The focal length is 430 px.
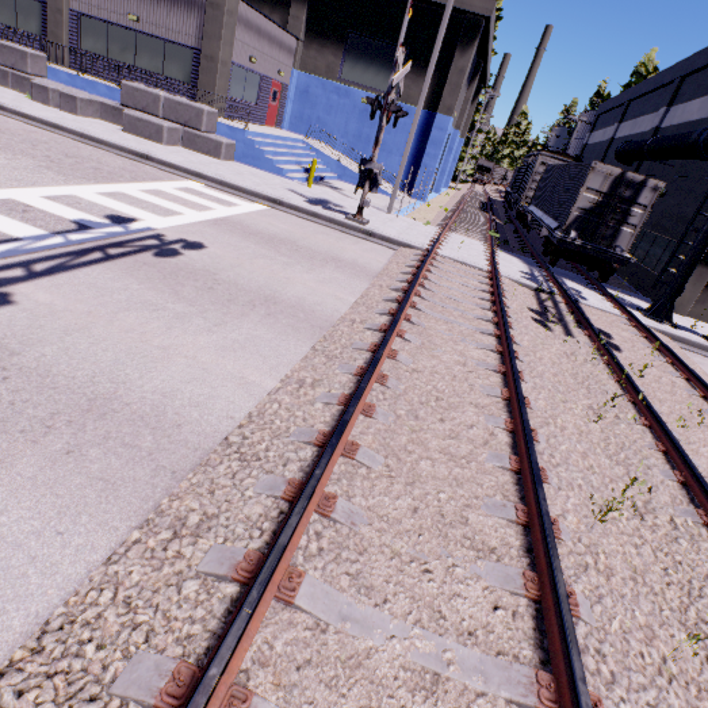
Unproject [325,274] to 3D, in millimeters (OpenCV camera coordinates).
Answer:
(-615, -1815, 9730)

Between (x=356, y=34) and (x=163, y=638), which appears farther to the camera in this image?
(x=356, y=34)

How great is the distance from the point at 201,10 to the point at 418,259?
1640 cm

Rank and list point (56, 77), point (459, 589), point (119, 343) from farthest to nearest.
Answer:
point (56, 77) → point (119, 343) → point (459, 589)

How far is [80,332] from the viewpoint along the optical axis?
5399mm

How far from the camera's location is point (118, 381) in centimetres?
480

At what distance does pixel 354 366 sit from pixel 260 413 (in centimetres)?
161

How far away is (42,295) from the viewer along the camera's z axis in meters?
5.90

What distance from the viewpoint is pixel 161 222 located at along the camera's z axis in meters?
9.84

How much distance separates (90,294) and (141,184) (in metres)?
7.56

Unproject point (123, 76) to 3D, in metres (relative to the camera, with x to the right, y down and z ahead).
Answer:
(-10.17, -12.36, 19.25)

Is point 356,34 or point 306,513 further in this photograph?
point 356,34

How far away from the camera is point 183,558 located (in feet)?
10.3

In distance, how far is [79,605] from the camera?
2.81 meters

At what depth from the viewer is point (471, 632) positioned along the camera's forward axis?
3.13 meters

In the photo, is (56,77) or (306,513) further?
(56,77)

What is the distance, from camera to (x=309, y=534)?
348cm

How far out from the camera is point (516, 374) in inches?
262

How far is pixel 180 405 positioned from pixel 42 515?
1.58 m

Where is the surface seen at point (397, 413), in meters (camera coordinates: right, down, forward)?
(0.54, 0.71, 5.28)

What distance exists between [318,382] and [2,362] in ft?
10.7

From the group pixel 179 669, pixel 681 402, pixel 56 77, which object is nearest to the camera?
pixel 179 669

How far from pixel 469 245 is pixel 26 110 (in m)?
17.2
